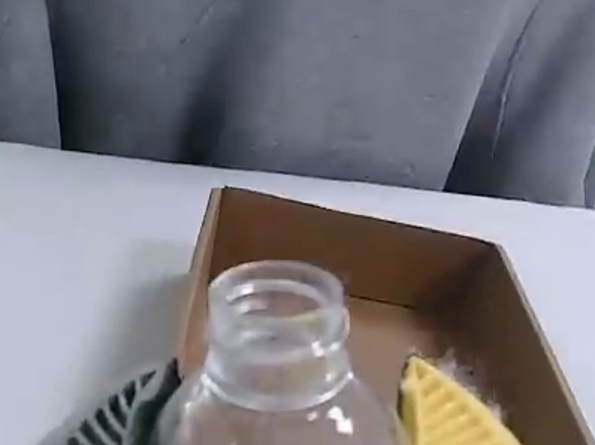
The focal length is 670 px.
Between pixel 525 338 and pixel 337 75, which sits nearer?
pixel 525 338

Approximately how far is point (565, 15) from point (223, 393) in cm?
56.3

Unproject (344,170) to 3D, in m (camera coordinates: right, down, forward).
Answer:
(0.040, -0.044, 0.578)

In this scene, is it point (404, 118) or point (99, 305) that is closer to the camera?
point (99, 305)

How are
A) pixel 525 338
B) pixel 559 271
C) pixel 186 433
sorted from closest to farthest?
pixel 186 433 → pixel 525 338 → pixel 559 271

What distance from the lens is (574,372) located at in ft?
1.27

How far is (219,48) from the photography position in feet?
1.80

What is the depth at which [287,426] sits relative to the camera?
10.4cm

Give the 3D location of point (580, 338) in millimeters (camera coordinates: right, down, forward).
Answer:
(171, 70, 419)

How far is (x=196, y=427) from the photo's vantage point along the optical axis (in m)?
0.10

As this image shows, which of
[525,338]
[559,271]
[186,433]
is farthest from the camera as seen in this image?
[559,271]

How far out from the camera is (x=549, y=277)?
48.0 centimetres

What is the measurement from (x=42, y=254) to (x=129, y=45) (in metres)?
0.23

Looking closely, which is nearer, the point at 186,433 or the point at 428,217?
the point at 186,433

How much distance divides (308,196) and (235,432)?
1.388ft

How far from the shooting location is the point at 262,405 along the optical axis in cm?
10.4

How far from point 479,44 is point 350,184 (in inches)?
5.95

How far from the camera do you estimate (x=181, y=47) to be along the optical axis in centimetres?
55.3

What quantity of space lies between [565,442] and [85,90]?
0.47m

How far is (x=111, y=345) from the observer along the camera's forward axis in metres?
0.33

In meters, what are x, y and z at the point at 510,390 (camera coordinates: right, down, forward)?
(0.099, 0.079, 0.321)

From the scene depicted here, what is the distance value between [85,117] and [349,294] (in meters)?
0.32

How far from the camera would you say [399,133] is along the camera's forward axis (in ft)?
1.89
